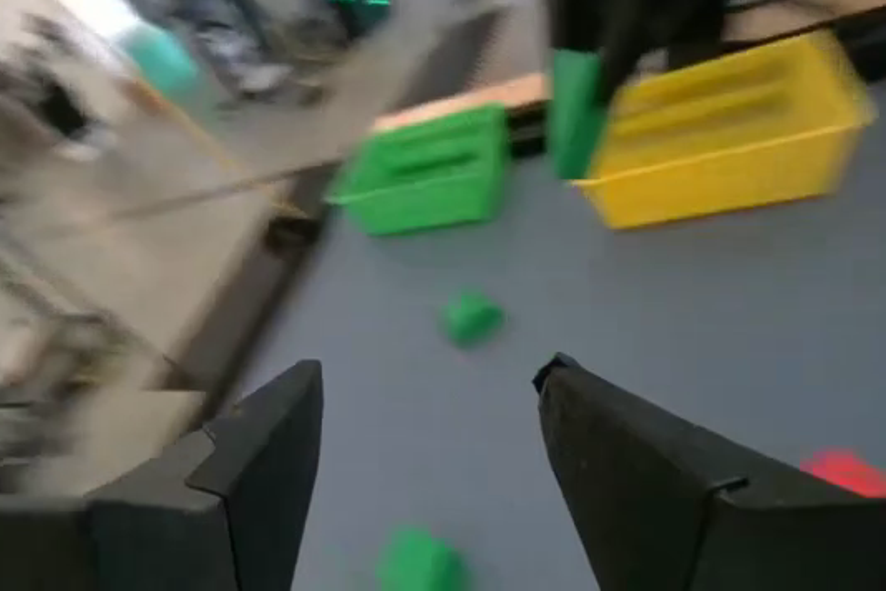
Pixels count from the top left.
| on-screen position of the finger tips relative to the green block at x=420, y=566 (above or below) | above |
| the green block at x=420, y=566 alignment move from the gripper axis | 0.009 m right and 0.150 m down |
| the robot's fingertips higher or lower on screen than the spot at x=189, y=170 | lower |
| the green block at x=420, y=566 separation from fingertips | 0.179 m |
